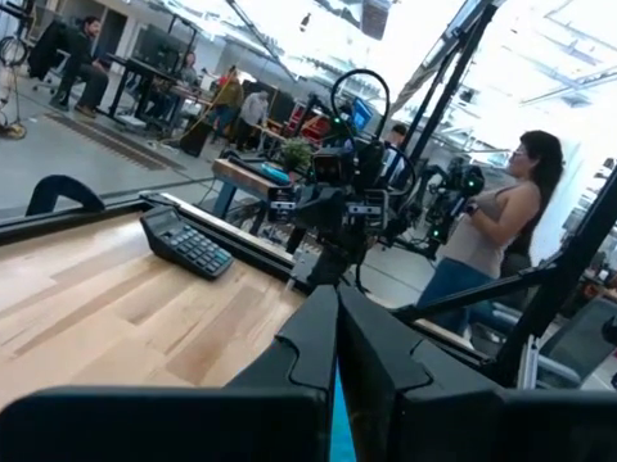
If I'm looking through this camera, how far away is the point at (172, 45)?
15.7 feet
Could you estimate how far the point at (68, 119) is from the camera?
16.0 feet
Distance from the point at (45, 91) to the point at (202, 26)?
6.8 feet
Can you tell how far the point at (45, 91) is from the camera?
16.3 feet
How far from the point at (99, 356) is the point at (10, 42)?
15.9 feet
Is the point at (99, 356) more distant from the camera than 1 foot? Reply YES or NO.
YES
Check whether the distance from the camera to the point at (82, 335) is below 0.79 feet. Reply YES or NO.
NO
